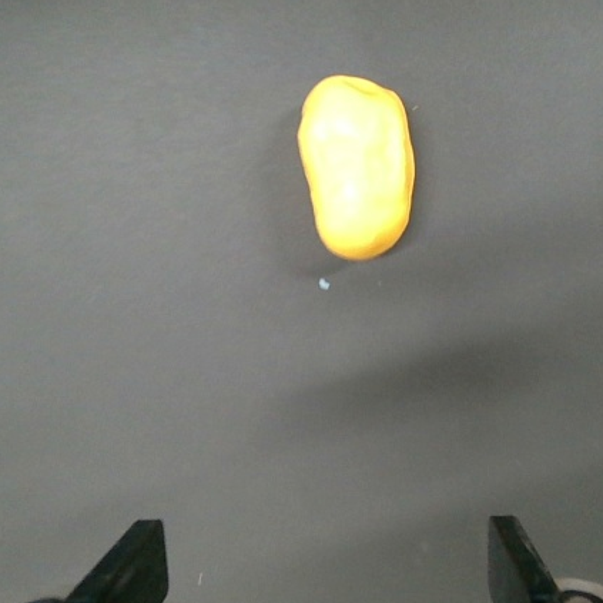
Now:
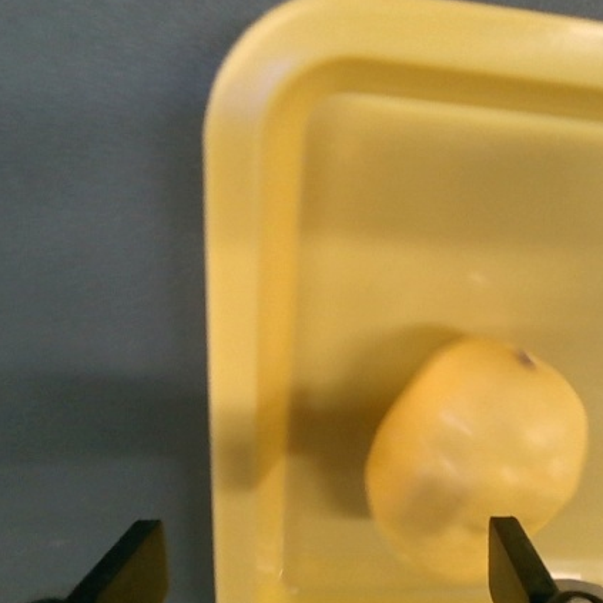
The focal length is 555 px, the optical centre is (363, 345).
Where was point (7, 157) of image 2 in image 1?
[600, 211]
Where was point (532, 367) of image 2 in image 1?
out of view
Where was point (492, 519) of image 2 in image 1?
on the gripper
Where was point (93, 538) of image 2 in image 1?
out of view
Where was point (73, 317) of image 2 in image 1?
out of view
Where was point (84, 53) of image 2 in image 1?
out of view
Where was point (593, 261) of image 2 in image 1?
out of view
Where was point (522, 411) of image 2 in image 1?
out of view
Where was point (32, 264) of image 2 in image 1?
out of view
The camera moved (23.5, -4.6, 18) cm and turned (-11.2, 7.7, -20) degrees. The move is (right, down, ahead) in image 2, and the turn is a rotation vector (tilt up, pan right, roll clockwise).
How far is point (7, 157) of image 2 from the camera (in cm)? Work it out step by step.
Same point in image 1: (600, 211)
Lens distortion: small
Corrected for the turn = (600, 211) rotated by (11.2, -7.7, 20) degrees = (577, 181)
Disparity in x = 577 − 7 = 570 px
Pixels from centre = 577 − 363 = 214 px
Depth = (focal length × move right − pixels from centre × move ahead) / disparity = (555 × 23.5 − 214 × 18) / 570 = (13042.5 − 3852) / 570 = 9190.5 / 570 = 16.1 cm
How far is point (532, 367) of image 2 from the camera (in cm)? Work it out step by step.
Same point in image 1: out of view, so can't triangulate
Depth ≈ 19.3 cm
